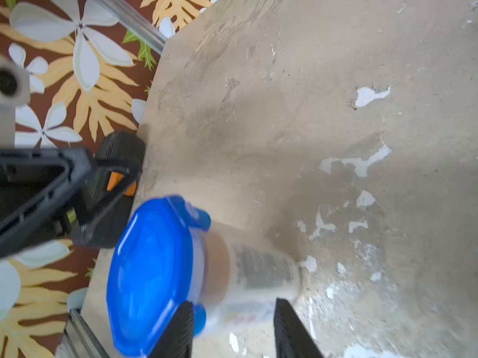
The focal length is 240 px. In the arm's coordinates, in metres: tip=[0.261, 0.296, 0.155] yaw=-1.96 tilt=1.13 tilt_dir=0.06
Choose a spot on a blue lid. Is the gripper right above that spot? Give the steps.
Blue lid: pixel (151, 264)
Where the gripper would land: (354, 314)
Gap right in the picture ≈ -0.062 m
Gap up in the picture ≈ 0.023 m
Picture right, in the arm's axes = (cos(yaw), sin(yaw)) = (cos(-1.96), sin(-1.96)) = (-0.379, -0.925)
Picture up, in the arm's axes = (-sin(yaw), cos(yaw)) = (0.925, -0.379)
Move = gap right × picture right + gap up × picture up = -0.062 × (-0.379, -0.925) + 0.023 × (0.925, -0.379) = (0.045, 0.049) m
Target = tip + move = (0.261, 0.296) + (0.045, 0.049) = (0.306, 0.345) m
Length of the move = √(0.045² + 0.049²) = 0.067 m
Lined up (within 0.02 m)? 0.067 ≥ 0.02, so no
